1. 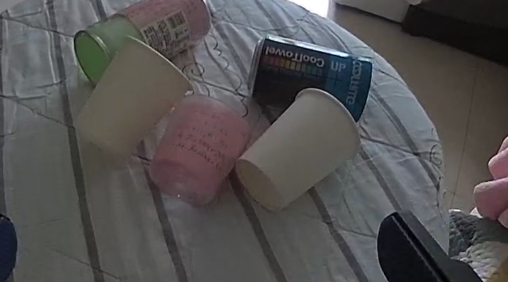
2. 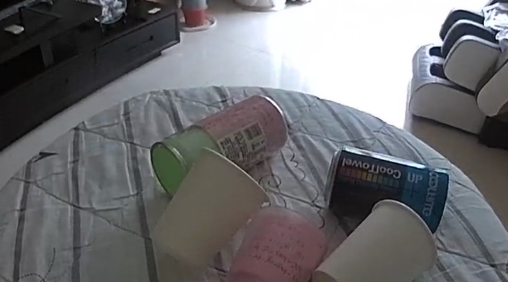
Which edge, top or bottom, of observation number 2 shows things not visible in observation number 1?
top
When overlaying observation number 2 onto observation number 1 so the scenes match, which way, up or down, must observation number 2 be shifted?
up
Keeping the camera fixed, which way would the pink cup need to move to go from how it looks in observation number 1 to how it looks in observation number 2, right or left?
right
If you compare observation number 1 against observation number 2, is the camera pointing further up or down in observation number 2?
up
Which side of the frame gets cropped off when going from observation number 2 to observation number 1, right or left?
left
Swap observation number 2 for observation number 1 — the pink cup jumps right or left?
left
